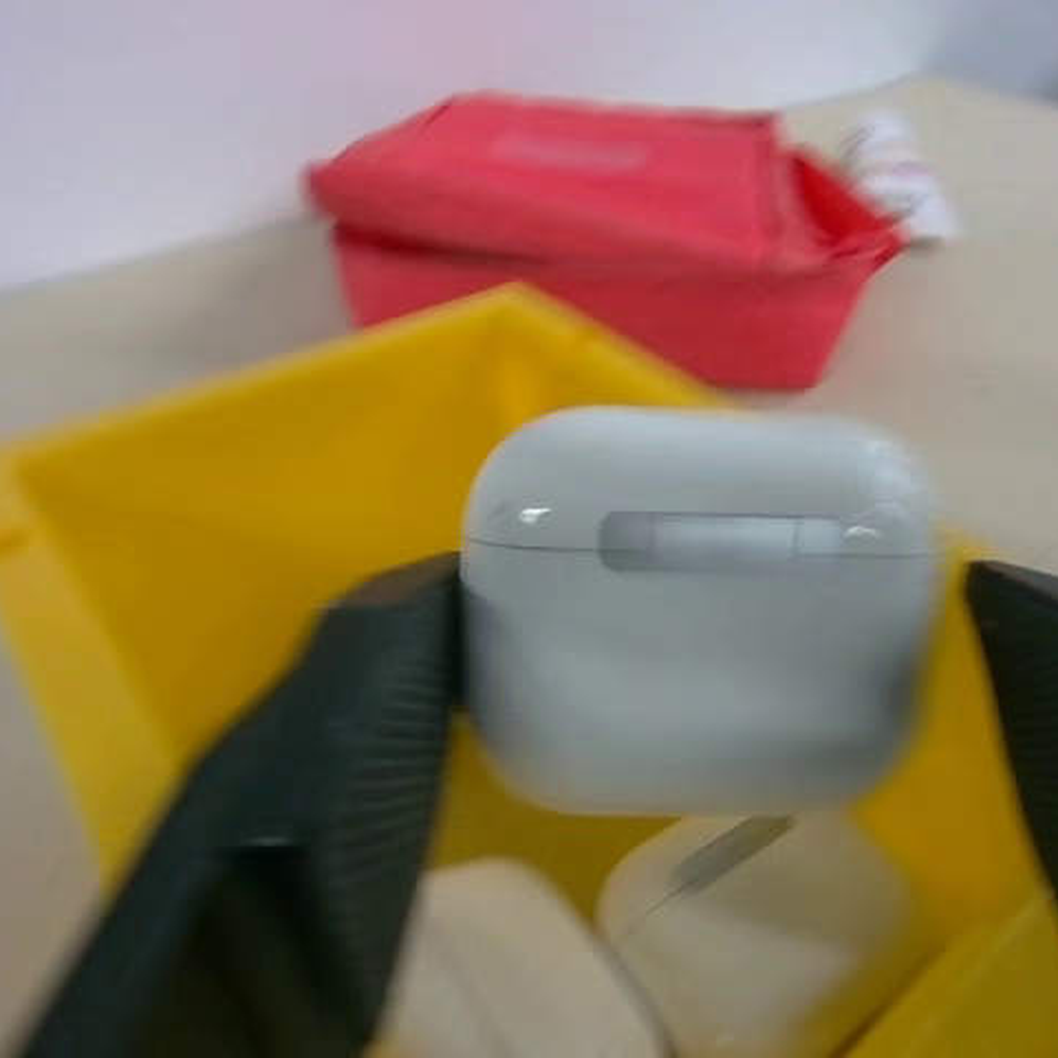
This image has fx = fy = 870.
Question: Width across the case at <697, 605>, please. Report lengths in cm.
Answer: 4.9 cm.

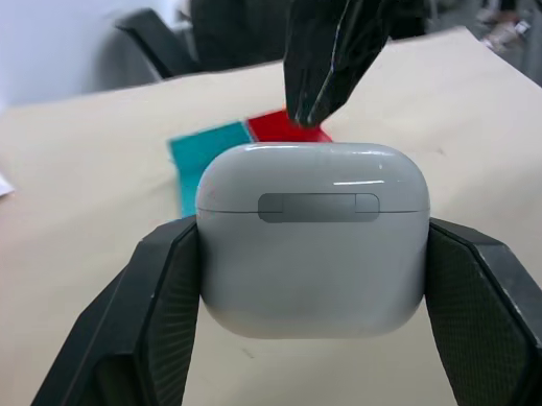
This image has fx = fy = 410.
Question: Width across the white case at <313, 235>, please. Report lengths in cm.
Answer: 5.0 cm.

